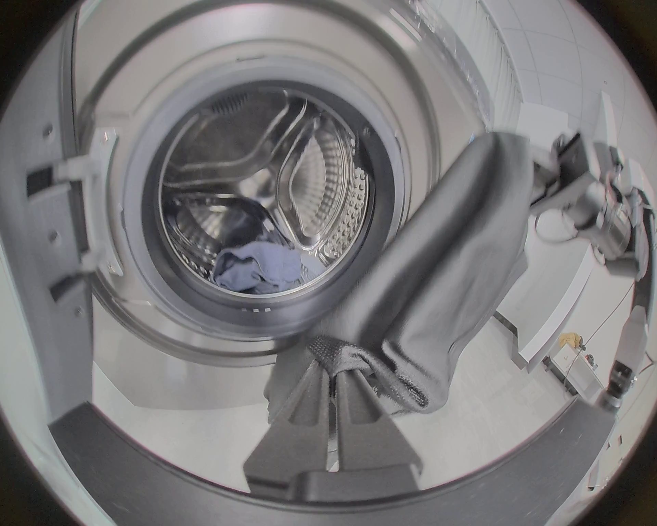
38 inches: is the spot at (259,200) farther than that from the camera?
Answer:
no
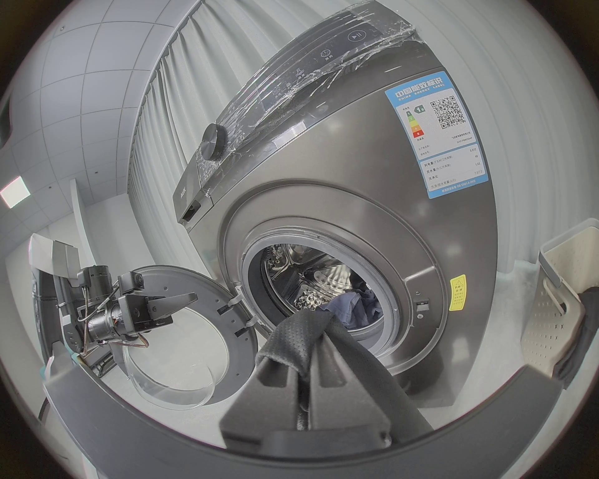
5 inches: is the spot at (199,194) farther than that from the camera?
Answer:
yes
